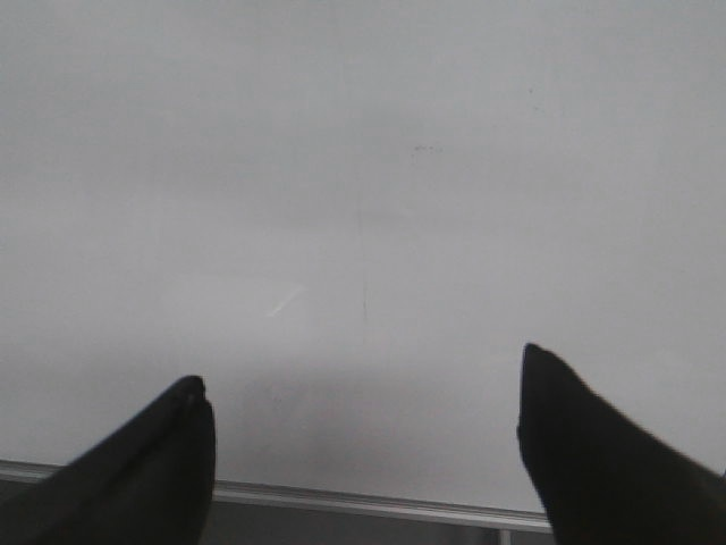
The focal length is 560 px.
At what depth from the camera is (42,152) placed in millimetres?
279

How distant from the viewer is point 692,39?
0.239m

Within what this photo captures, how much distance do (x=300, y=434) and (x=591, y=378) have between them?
0.182 metres

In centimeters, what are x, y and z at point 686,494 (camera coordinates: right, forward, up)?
(4.0, 6.9, -2.9)

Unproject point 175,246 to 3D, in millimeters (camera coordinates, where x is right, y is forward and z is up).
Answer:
(-99, 301, 7)

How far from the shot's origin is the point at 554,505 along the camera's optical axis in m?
0.101

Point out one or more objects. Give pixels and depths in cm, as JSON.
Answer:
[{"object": "whiteboard", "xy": [363, 169], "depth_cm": 27.5}, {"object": "edge strip", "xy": [363, 502], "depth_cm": 38.8}]

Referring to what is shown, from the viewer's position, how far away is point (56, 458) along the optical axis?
1.262ft

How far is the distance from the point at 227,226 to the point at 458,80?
0.137m

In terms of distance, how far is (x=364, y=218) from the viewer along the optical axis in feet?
0.944

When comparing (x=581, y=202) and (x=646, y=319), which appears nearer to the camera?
(x=581, y=202)

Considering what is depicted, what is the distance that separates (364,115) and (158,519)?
0.208 meters

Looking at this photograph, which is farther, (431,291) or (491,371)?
(491,371)

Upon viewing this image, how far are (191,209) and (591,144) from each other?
20.0 centimetres

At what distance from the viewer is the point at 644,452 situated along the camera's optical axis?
0.261ft

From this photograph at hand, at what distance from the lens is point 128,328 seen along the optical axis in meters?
0.328

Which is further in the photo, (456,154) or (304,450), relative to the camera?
(304,450)

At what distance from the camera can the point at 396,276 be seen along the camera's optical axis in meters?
0.303
